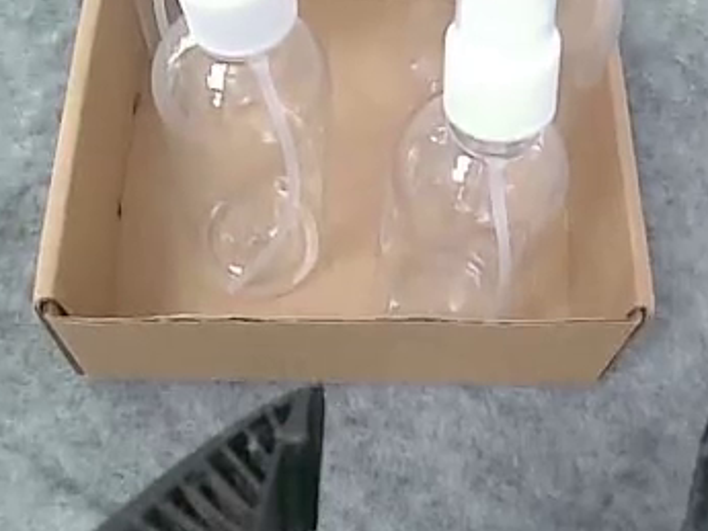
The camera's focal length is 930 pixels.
- Of the bottles located at [241, 121] and the box located at [347, 347], which has the smaller depth?
- The bottles sits closer.
- How much distance lies between the box located at [347, 347] and the bottles located at [241, 121], point to point?
- Best guess: 70 mm.
- I need to know which of pixel [25, 253] and pixel [491, 140] is farther from the camera.
- Pixel [25, 253] is the farther one.
- quick q: pixel [397, 523] under 100 mm from the cam? Return a boolean.
- False
- Along the viewing direction, how far away is pixel [349, 119]?
- It's about 320 mm away.
- i need the depth for pixel [575, 107]
- Somewhere near 282 mm.
